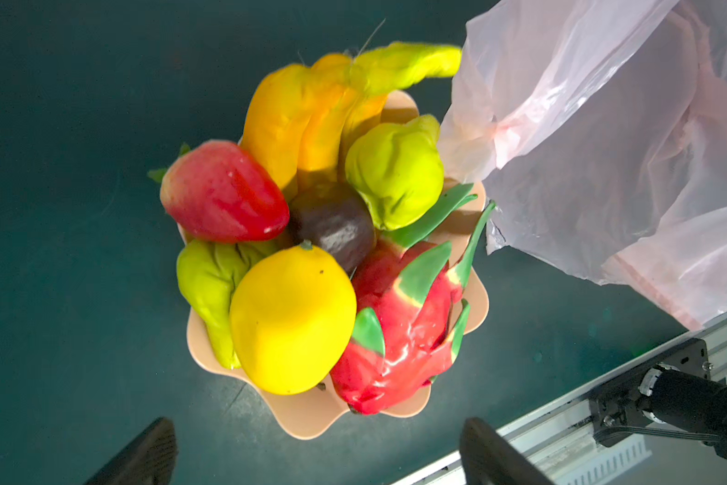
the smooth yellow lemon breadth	7.3 cm
